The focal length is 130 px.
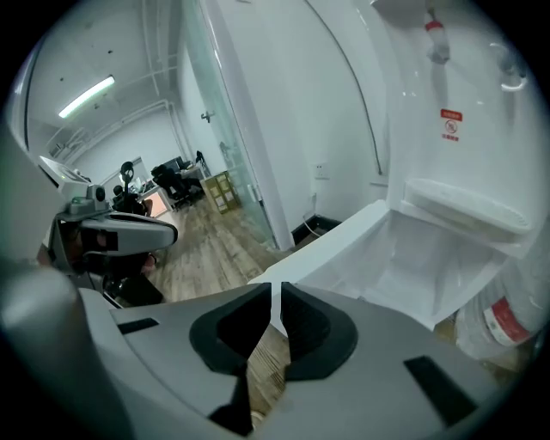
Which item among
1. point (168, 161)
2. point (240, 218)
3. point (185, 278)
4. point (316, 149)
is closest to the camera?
point (316, 149)

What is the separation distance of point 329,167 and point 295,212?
0.290m

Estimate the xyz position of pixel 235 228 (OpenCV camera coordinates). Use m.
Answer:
(-0.364, 0.060, 1.160)

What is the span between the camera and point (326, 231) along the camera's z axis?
0.775 meters

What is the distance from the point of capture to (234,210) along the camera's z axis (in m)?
1.528

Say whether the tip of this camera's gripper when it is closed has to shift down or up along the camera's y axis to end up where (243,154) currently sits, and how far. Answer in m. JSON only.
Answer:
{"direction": "up", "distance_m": 0.334}

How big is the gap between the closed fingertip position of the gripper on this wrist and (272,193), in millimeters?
515

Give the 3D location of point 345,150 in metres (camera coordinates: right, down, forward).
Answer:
(0.282, -0.285, 0.448)

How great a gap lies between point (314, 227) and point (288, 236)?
20.5cm

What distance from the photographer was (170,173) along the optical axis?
2.230 m

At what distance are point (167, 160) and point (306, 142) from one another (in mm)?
3941

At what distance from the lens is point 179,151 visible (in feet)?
9.256

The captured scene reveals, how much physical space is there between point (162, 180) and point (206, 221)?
1.823m

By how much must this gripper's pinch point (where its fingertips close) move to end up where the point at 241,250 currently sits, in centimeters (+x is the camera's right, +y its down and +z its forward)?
(-22.7, 14.7, 76.9)

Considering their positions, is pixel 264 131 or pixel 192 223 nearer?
pixel 264 131

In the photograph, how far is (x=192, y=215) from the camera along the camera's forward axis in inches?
78.46

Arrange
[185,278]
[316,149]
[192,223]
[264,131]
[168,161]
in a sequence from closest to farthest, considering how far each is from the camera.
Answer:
1. [264,131]
2. [316,149]
3. [185,278]
4. [192,223]
5. [168,161]

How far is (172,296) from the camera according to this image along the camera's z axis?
2.176 feet

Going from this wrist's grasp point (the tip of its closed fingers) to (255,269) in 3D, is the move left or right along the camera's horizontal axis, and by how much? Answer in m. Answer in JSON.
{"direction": "left", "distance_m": 0.105}

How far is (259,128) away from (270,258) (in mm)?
656

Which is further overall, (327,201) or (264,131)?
(327,201)

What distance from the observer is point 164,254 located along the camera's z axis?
1.153 m

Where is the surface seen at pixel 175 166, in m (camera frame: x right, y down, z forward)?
(-2.611, -1.450, 2.762)

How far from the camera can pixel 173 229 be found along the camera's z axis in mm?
126

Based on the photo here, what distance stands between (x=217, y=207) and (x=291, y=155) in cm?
126.1

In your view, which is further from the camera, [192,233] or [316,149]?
[192,233]

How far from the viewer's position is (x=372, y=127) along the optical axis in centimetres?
31.9
